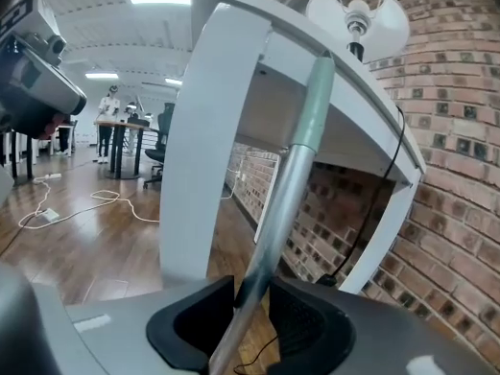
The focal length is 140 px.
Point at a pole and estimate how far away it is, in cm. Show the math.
Position in the image: (289, 190)
Opposite edges: (265, 217), (291, 226)
Apparent size = sqrt((291 - 265)^2 + (226 - 217)^2) = 28 px
Physical size ≈ 1.9 cm
Distance = focal length * physical size / apparent size = 140 * 1.9 / 28 = 9.5 cm
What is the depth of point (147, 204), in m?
1.195
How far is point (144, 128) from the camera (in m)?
1.504
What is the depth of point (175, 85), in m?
3.557
